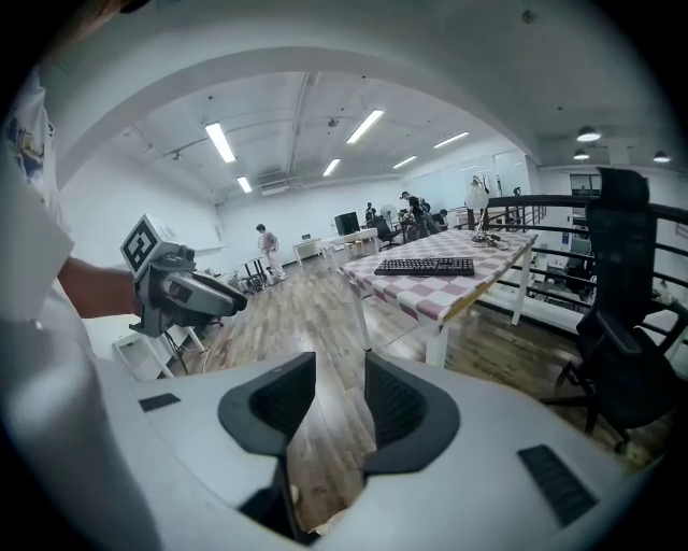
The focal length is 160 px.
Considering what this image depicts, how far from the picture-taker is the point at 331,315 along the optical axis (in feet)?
6.879

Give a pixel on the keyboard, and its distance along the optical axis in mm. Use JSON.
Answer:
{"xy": [425, 267], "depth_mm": 669}

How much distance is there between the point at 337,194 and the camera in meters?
6.281

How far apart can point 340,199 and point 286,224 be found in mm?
2396

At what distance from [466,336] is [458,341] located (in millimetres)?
98

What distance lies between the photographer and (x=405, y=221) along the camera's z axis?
15.635 ft

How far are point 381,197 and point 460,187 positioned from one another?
3.273 meters

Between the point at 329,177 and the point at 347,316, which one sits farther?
the point at 329,177

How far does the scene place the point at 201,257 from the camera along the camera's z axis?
3.560 meters

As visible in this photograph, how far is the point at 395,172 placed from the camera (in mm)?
6744

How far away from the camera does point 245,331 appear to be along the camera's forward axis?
7.100 feet

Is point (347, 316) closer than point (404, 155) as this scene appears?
Yes

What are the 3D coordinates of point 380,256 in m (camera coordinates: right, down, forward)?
(0.258, -0.124, 1.111)

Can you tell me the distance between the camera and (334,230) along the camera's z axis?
6486 mm

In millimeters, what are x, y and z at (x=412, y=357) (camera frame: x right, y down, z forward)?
(545, 655, 1145)

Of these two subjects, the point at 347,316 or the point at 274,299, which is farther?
the point at 274,299

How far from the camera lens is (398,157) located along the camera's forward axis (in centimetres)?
573.8

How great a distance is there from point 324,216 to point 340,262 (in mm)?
2544
